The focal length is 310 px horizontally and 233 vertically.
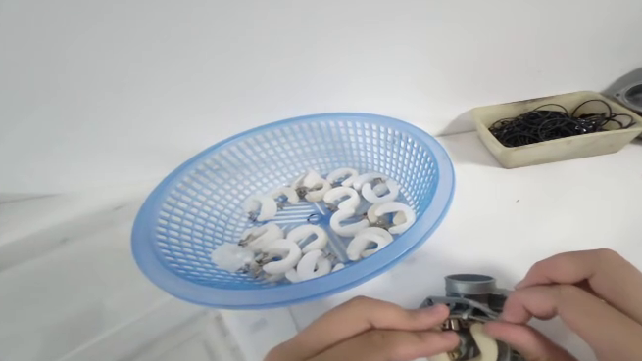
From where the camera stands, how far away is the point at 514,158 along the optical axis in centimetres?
31.6

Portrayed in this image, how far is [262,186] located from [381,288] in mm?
227

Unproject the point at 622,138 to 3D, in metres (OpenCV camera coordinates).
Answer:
(0.346, -0.064, 0.292)

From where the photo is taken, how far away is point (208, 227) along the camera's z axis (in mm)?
355

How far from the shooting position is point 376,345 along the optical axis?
0.523 feet

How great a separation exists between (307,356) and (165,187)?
25.1 centimetres

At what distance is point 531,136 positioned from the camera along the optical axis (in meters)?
0.340

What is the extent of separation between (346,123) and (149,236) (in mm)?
239

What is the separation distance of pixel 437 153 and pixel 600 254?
0.514 ft

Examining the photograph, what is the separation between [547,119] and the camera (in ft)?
1.106

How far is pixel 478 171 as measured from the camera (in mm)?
363

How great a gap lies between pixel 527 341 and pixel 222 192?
335 mm

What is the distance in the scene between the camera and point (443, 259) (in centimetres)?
27.8

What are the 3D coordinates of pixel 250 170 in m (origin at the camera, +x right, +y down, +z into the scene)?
(-0.082, -0.017, 0.405)

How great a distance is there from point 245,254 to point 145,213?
0.330ft

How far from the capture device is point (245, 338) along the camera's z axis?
281 millimetres

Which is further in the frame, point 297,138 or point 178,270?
point 297,138

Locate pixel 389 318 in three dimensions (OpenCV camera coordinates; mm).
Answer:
(40, 105, 176)

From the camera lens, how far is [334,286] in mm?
200
